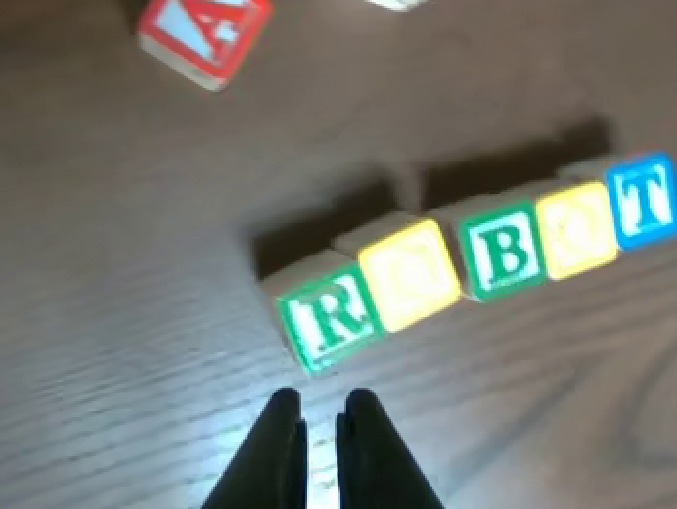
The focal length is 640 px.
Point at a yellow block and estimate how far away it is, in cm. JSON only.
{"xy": [576, 210], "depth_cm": 22.6}
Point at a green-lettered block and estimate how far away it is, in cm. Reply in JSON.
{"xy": [319, 290], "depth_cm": 20.2}
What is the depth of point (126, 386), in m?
0.217
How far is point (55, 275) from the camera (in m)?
0.209
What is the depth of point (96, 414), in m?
0.215
